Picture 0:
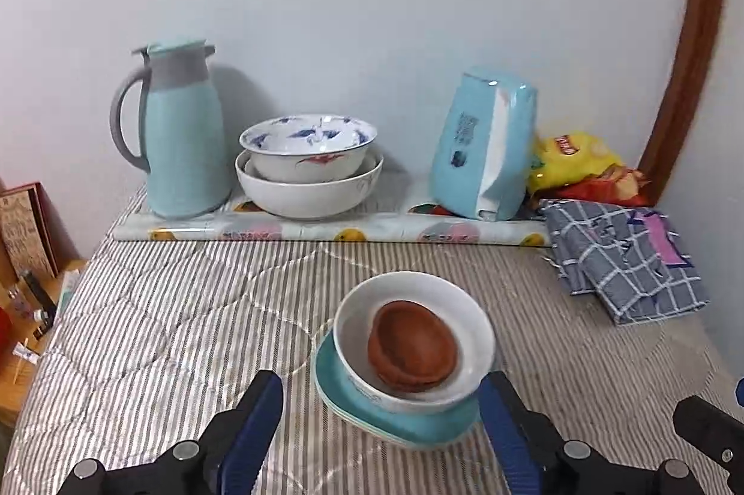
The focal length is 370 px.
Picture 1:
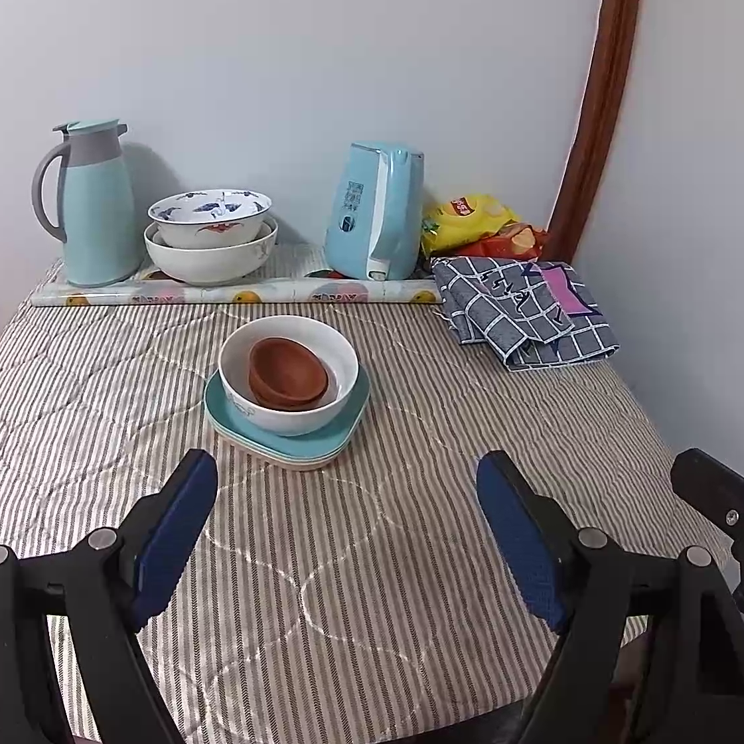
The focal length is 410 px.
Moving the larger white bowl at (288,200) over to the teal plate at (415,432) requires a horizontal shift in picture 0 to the right.
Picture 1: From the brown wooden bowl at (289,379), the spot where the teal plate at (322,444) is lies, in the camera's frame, 0.031m to the right, 0.055m down and 0.023m back.
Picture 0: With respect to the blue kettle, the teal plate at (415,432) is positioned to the right in the frame.
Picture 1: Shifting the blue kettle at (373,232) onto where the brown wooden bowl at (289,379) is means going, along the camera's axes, 0.089m to the left, 0.188m down and 0.184m back.
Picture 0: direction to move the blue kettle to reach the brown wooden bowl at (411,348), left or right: right
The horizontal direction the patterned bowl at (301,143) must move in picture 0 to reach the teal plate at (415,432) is right.
